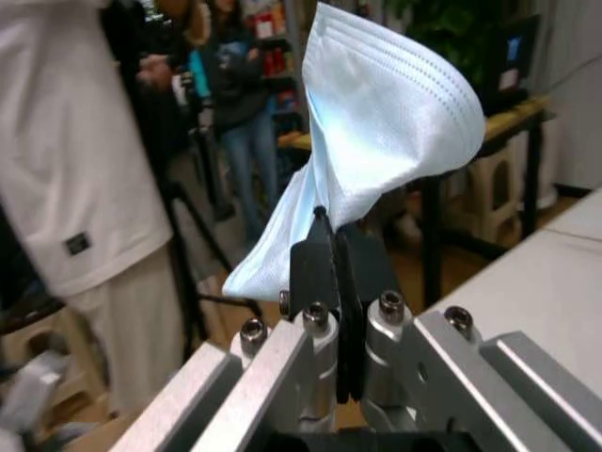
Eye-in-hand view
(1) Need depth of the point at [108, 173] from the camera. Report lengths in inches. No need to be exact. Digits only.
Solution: 25
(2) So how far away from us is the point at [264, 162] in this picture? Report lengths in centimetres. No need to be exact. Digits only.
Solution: 236
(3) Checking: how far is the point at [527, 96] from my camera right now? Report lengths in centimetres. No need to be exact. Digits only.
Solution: 139
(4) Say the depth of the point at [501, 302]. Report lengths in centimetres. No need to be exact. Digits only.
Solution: 42
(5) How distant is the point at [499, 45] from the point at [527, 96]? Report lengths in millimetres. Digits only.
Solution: 351
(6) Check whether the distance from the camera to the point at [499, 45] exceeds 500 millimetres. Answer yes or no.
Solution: Yes
